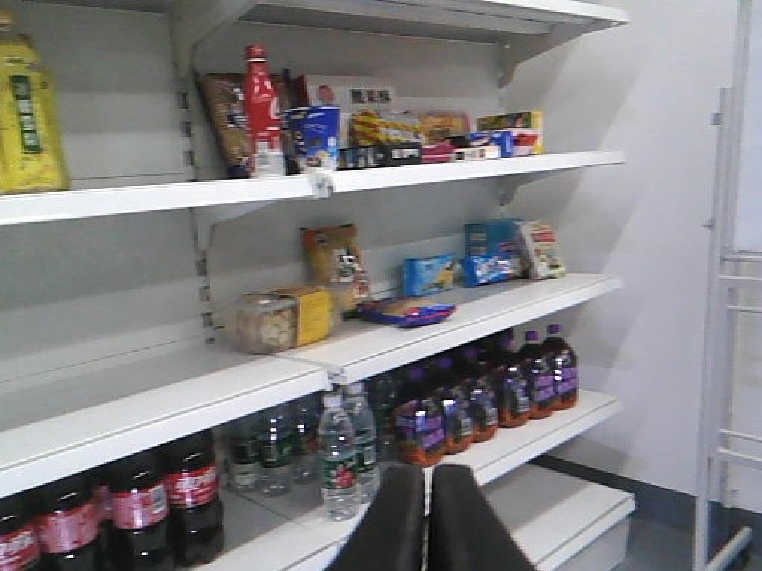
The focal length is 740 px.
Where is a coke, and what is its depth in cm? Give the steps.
Location: (196, 521)
Edges: (169, 500), (218, 496)
Apparent size = √((218 - 169)² + (500 - 496)²) = 49 px
Real size ≈ 7.2 cm
Distance = focal length · real size / apparent size = 740 · 7.2 / 49 = 108.7 cm
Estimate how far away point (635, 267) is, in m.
1.922
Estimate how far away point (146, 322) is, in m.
1.273
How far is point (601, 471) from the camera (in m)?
2.151
